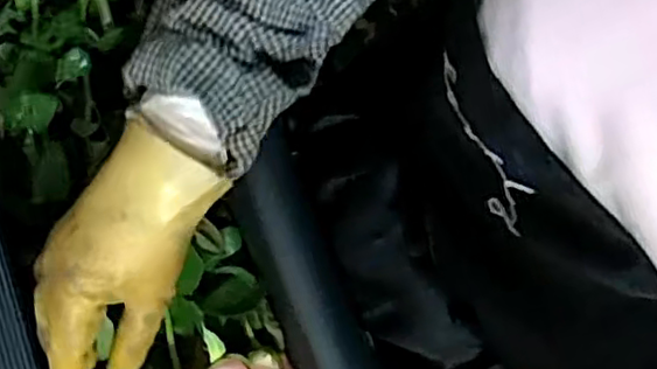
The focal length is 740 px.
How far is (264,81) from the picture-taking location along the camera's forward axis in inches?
15.11

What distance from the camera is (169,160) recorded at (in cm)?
38.9

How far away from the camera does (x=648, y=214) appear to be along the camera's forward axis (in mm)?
254

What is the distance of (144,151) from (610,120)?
0.749 ft

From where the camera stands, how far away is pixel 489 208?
1.118 feet

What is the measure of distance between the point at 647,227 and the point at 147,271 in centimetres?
24.1

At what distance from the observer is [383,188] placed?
0.471m

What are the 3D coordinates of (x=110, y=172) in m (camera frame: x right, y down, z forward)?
(-0.119, -0.007, 0.392)

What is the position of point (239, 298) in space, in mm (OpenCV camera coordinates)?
(-58, 74, 478)

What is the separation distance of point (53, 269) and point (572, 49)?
0.910ft

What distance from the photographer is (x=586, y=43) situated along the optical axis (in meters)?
0.247

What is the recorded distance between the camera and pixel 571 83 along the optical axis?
0.834ft

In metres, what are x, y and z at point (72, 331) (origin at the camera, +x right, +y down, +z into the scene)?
(-0.141, 0.081, 0.389)

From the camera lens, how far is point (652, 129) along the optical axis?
0.246 meters

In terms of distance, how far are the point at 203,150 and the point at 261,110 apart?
38 mm

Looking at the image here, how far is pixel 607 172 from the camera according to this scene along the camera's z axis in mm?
258

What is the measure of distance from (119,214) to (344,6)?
16.6cm
